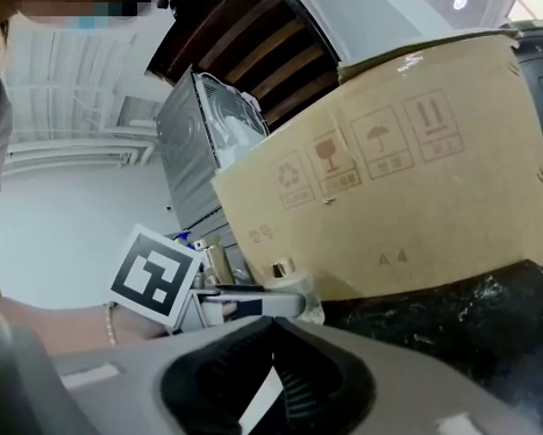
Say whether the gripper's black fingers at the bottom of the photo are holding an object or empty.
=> They look empty
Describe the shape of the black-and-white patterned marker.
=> Flat and square
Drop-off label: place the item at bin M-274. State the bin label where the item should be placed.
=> The item should be placed at bin M-274.
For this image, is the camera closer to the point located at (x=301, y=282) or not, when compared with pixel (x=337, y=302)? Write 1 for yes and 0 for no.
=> 1
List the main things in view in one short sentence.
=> A large cardboard panel, a black-and-white square marker, a person's arm, a metal appliance and black gripper fingers are in view.
